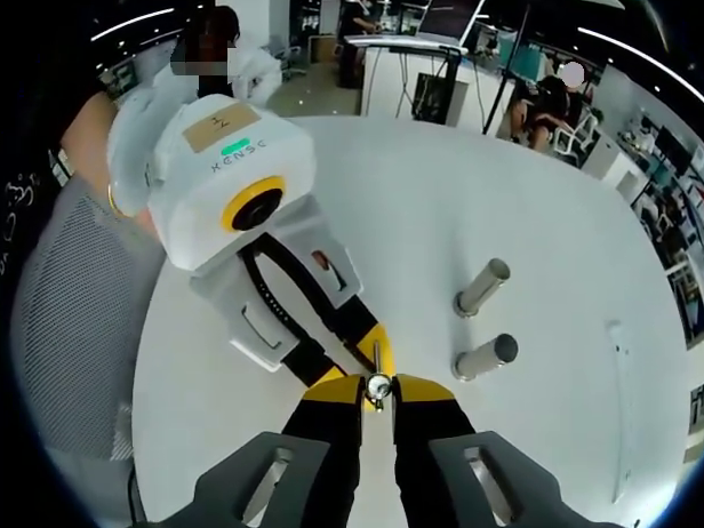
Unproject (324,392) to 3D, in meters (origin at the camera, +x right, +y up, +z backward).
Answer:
(-0.012, -0.053, -0.090)

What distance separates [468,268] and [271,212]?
20.6 cm

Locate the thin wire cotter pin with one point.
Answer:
[377, 373]

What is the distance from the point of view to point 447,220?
0.262m

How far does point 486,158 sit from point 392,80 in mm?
1544

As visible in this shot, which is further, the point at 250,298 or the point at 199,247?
the point at 250,298

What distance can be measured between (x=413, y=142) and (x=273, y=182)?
365 mm

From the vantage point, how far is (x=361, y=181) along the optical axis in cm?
29.5

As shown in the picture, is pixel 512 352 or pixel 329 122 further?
pixel 329 122

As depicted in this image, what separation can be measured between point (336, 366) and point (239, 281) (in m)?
0.068

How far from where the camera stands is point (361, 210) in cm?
26.6

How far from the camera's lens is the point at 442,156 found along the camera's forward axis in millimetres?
344

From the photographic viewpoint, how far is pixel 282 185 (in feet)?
0.258

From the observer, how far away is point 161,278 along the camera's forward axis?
8.33 inches

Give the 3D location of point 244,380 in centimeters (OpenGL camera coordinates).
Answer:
(-8.7, -9.2, -16.4)

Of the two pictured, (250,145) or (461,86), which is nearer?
(250,145)

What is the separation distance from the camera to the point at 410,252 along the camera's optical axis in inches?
9.28

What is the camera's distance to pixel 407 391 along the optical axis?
3.46 inches
